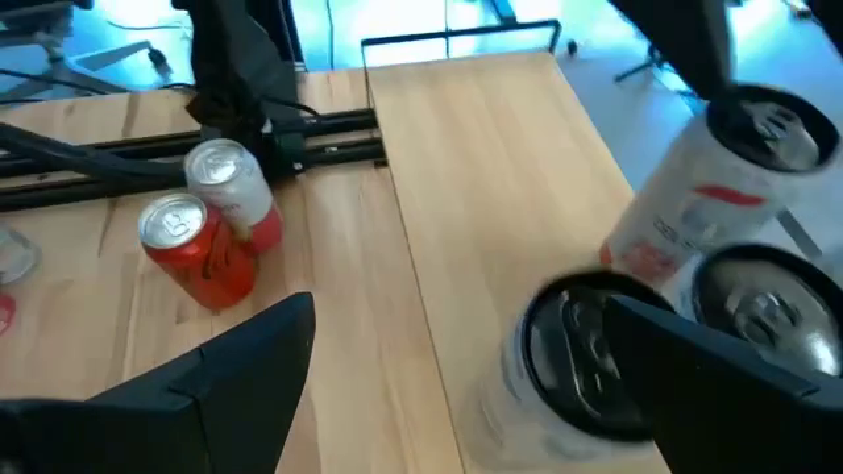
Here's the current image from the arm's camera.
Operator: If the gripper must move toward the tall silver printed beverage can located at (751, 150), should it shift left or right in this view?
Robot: Right.
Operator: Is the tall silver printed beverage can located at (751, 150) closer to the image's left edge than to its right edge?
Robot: No.
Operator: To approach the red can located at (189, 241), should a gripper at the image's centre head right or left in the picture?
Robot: Left.
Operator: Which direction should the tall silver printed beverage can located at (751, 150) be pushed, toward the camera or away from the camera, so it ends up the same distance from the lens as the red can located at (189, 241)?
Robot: Away from the camera.
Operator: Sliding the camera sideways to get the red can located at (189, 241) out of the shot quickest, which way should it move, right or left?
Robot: Right.
